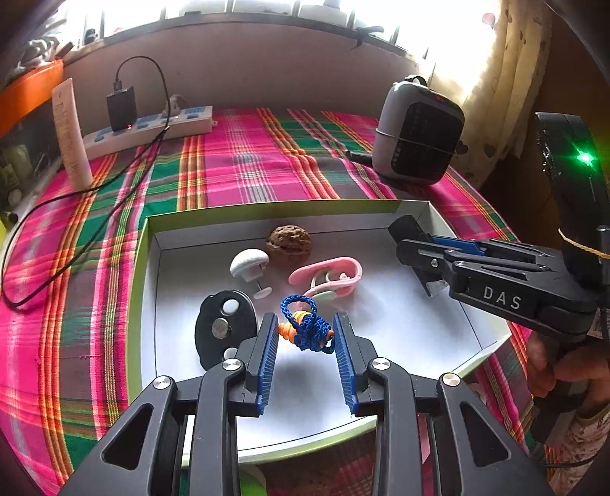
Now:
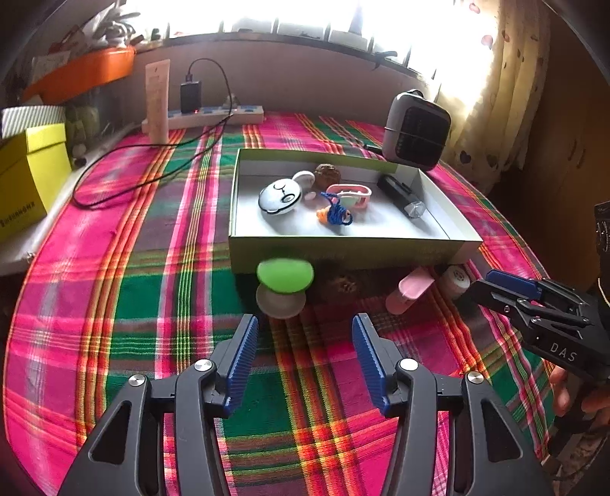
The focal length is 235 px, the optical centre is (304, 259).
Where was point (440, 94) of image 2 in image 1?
[433, 76]
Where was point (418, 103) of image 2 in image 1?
[423, 96]
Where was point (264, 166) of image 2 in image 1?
[195, 233]
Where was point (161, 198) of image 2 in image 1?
[72, 302]
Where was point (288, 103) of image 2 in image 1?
[248, 96]
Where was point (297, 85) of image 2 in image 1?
[259, 73]
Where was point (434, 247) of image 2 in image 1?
hidden
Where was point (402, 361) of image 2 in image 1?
on the gripper
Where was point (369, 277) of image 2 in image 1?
hidden
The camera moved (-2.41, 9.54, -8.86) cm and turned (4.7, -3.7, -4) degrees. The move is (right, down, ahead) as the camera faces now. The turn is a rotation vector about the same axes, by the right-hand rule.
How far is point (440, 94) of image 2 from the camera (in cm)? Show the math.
In image 1: (433, 76)
Lens distortion: too large to triangulate
Estimated depth ≈ 53.7 cm
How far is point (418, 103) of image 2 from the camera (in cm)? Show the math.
In image 1: (423, 96)
Lens distortion: too large to triangulate
Estimated depth ≈ 28.4 cm
